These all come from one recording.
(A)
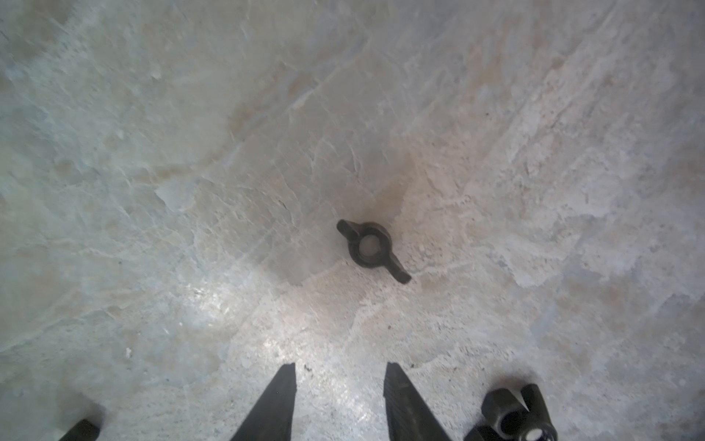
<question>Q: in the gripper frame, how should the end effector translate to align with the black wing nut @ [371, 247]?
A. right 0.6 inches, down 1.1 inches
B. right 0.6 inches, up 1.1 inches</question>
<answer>B</answer>
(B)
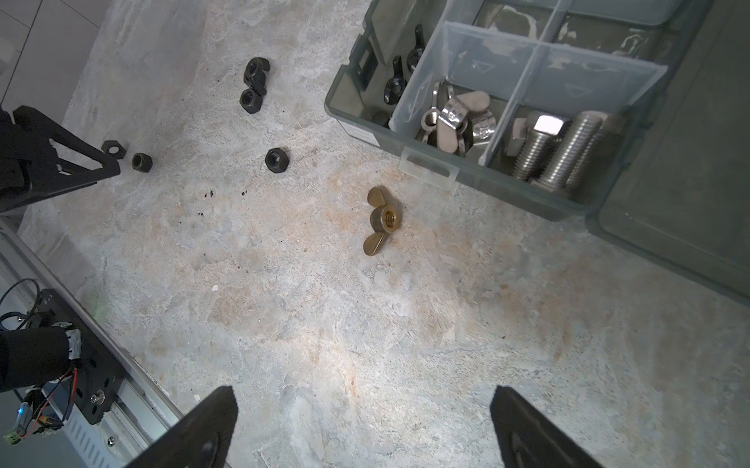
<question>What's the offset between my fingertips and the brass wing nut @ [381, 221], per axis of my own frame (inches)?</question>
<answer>right 0.7 inches, up 0.4 inches, forward 5.6 inches</answer>
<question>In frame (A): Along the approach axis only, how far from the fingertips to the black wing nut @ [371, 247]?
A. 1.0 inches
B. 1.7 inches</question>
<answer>B</answer>
